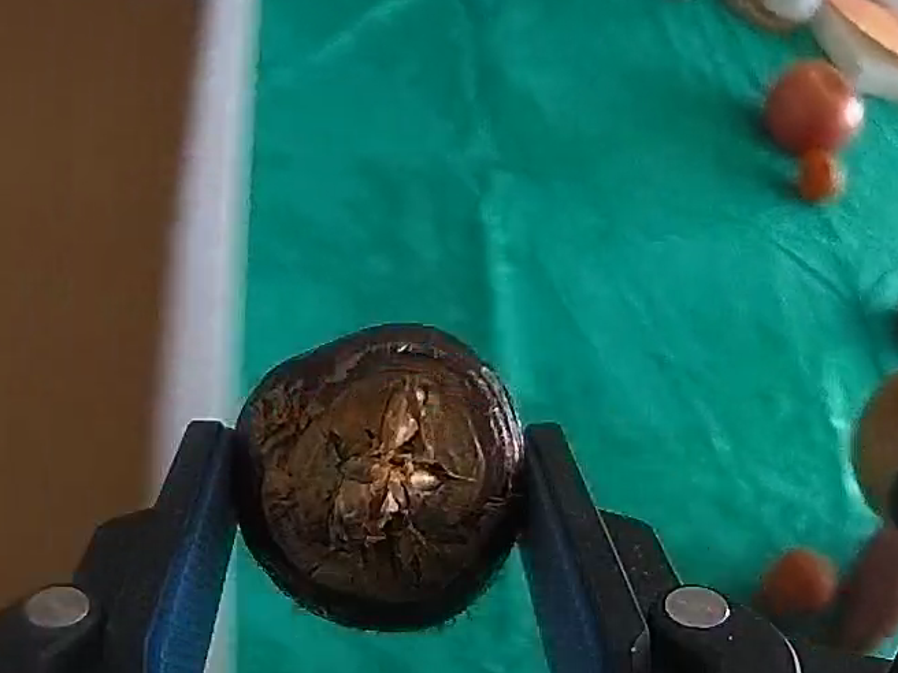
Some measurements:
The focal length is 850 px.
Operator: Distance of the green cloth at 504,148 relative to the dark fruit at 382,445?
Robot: 36 centimetres
